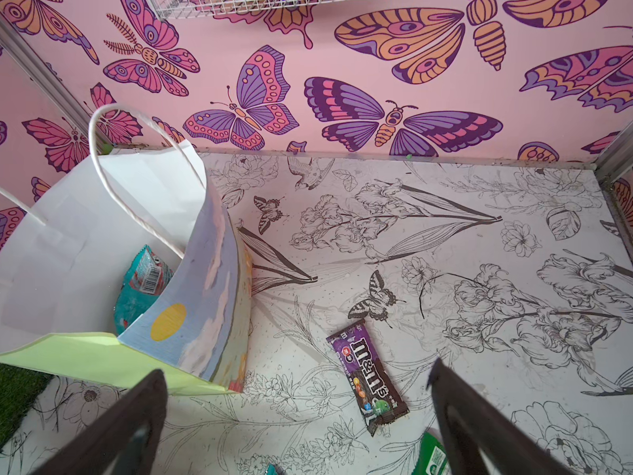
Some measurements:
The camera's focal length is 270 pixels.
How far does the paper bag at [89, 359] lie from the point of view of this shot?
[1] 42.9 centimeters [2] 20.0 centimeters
[2] 20.0 centimeters
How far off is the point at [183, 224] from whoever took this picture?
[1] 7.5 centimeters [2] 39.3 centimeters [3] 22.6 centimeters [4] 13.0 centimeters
[2] 39.3 centimeters
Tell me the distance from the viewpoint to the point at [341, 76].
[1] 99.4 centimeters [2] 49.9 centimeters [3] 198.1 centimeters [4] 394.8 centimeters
[2] 49.9 centimeters
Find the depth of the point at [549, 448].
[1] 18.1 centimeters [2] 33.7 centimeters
[2] 33.7 centimeters
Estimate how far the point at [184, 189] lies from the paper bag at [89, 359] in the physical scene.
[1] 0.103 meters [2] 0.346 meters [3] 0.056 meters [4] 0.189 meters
[4] 0.189 meters
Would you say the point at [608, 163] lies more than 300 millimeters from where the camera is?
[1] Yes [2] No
[1] Yes
